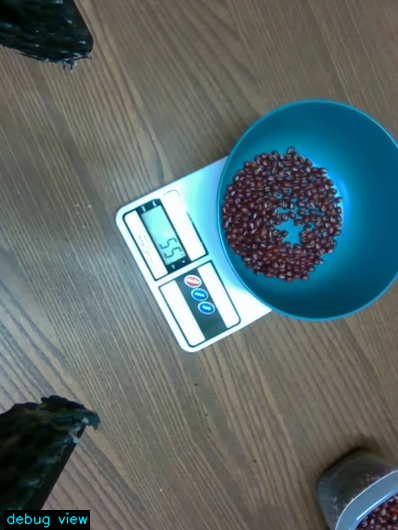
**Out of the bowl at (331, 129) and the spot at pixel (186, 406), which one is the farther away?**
the spot at pixel (186, 406)

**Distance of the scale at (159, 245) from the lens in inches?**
13.0 inches

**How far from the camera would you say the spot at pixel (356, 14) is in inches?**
14.6 inches

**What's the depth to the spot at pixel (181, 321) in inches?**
13.5 inches

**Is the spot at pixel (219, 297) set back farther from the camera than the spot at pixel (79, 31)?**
yes

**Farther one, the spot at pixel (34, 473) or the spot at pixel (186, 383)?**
the spot at pixel (186, 383)

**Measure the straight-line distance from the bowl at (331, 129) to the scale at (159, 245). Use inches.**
7.1 inches

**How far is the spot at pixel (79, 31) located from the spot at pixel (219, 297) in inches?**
11.1 inches

